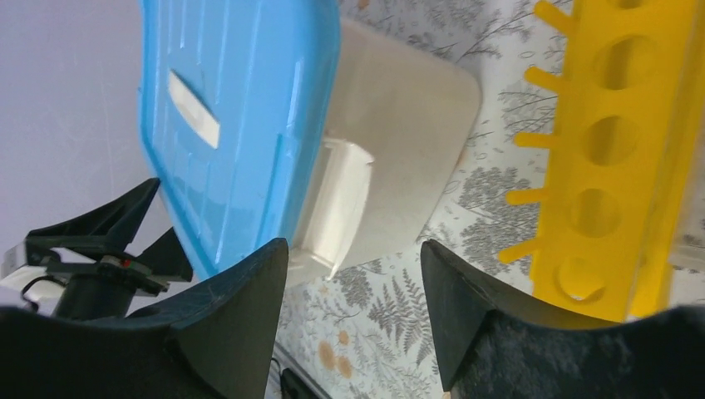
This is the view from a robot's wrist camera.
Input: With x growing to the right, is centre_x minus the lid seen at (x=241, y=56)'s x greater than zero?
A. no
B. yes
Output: B
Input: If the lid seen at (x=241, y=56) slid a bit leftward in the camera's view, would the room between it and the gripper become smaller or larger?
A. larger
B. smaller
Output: A
